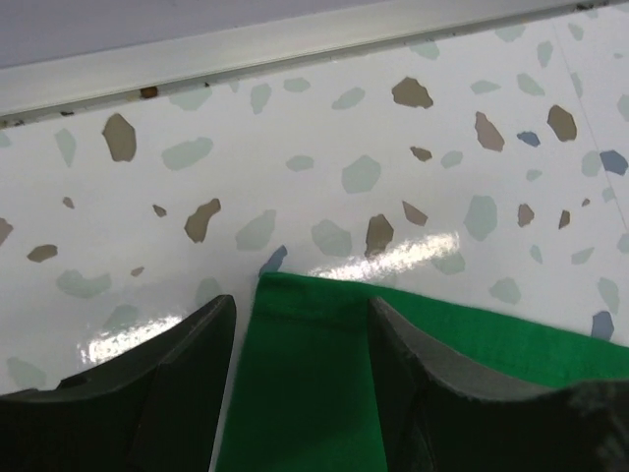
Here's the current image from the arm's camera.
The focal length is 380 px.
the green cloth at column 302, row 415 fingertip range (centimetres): 4.5
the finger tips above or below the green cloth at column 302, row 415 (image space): above
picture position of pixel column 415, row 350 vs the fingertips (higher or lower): lower
